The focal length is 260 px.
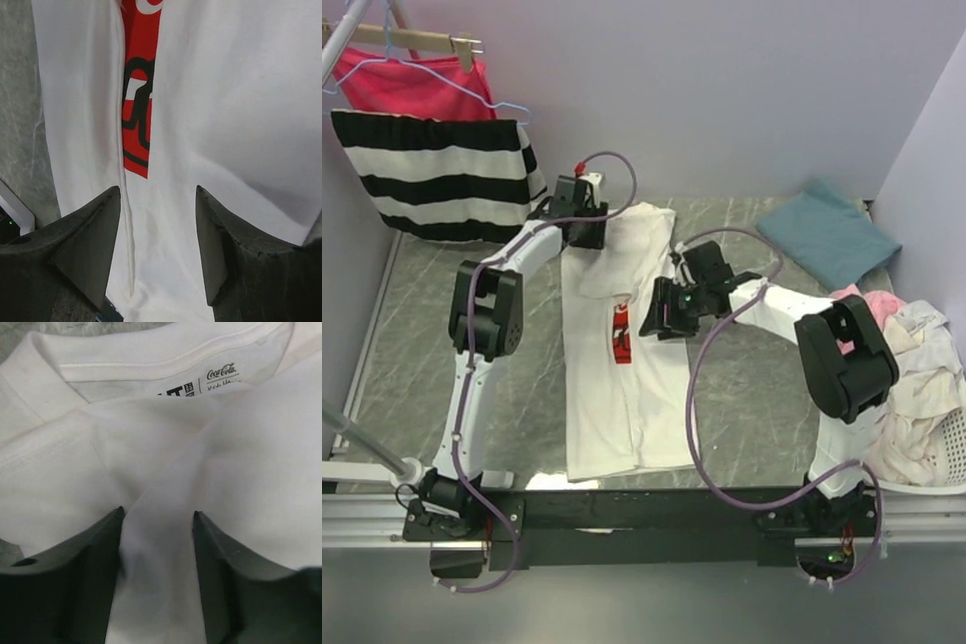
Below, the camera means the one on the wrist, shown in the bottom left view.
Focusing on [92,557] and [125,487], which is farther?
[125,487]

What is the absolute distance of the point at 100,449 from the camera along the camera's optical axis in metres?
0.146

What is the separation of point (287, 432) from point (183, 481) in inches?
2.53

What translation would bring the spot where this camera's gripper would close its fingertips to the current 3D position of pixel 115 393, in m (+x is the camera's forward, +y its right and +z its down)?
(0.002, -0.024, -0.070)

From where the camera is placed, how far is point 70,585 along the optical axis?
0.073m

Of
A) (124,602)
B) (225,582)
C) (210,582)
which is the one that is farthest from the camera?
(124,602)

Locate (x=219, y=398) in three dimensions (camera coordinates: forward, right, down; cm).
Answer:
(14.6, 3.3, -4.8)

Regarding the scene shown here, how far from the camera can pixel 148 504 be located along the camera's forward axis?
139 millimetres

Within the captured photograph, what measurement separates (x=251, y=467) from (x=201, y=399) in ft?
0.154

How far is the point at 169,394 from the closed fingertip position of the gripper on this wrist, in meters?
0.071

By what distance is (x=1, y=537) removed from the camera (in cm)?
14.9

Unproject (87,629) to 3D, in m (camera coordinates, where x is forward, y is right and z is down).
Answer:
(0.088, -0.025, 0.049)

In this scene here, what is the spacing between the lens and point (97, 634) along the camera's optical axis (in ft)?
0.324

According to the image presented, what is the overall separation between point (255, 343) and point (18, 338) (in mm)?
135

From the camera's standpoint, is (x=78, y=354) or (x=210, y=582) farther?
(x=78, y=354)

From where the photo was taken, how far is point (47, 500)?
5.69 inches

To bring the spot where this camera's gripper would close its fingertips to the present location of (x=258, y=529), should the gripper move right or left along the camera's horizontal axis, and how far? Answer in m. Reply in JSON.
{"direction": "right", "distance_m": 0.055}

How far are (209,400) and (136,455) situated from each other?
51 mm

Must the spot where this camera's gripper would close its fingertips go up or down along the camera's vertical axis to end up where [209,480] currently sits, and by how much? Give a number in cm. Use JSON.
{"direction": "up", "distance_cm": 2.0}

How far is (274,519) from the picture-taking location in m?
0.143

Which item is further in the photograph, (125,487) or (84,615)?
(125,487)

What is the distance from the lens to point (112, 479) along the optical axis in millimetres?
145

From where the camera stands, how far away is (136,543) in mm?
137

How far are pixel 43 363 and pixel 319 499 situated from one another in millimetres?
171

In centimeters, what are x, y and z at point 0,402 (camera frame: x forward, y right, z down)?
(14.6, -8.8, -4.4)

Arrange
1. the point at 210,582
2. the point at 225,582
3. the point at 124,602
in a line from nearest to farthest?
the point at 225,582, the point at 210,582, the point at 124,602

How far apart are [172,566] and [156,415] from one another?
8.2 cm
